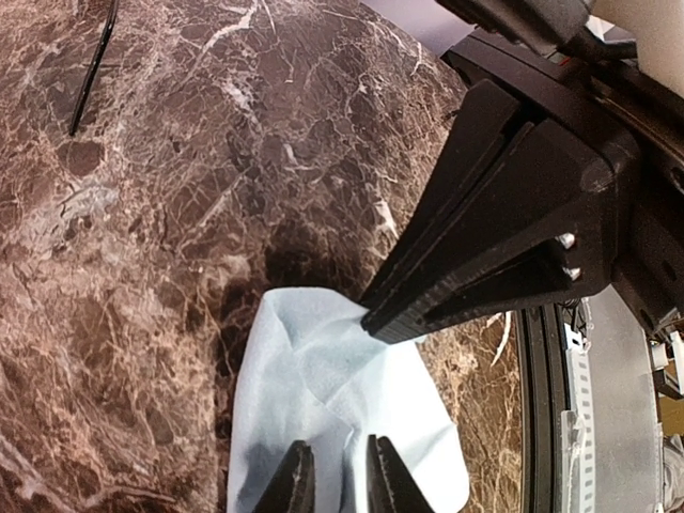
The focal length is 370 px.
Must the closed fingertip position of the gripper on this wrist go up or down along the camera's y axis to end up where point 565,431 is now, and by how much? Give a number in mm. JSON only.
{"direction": "down", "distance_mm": 66}

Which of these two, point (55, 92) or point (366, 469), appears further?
point (55, 92)

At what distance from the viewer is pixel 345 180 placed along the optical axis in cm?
17.1

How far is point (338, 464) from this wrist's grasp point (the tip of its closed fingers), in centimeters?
1.6

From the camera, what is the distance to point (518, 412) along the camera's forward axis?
18.0cm

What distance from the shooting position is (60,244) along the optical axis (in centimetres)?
9.0

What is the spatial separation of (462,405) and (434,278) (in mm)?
98

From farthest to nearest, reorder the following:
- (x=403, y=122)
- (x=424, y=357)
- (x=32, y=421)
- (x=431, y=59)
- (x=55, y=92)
(x=431, y=59), (x=403, y=122), (x=424, y=357), (x=55, y=92), (x=32, y=421)

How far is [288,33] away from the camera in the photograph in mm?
199

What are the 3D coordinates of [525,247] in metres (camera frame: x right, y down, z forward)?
(0.044, -0.002, 0.076)

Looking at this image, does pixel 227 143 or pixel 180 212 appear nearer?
pixel 180 212

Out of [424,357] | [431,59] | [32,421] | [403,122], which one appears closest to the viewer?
[32,421]

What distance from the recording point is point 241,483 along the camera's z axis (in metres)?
0.09

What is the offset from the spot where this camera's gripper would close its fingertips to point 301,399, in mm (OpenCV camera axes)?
(-12, -10, 15)

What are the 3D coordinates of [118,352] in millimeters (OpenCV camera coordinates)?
(-61, 27, 89)

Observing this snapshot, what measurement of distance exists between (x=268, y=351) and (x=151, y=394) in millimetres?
37

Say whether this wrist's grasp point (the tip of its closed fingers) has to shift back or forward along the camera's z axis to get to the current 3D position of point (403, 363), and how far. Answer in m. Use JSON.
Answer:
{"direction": "forward", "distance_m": 0.046}

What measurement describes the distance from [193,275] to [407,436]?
0.321 feet

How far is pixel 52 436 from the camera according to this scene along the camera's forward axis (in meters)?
0.07

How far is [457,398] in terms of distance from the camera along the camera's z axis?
15.6cm

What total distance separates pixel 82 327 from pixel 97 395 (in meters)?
0.02

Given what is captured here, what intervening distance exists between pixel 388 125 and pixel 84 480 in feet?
0.74

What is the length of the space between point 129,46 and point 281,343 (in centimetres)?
14.5

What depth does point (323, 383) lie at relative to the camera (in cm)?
11.3

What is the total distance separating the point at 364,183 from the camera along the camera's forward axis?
178 mm

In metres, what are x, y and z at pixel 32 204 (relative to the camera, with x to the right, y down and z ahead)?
(-0.094, -0.017, 0.087)

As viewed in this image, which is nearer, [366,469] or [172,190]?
[366,469]
